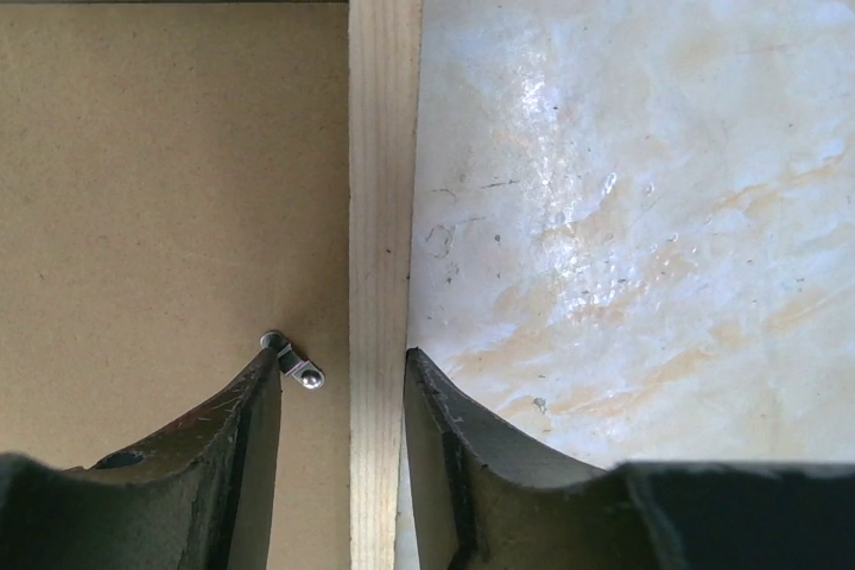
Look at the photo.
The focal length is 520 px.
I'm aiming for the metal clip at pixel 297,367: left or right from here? Left
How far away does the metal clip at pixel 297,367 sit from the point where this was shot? About 15.8 cm
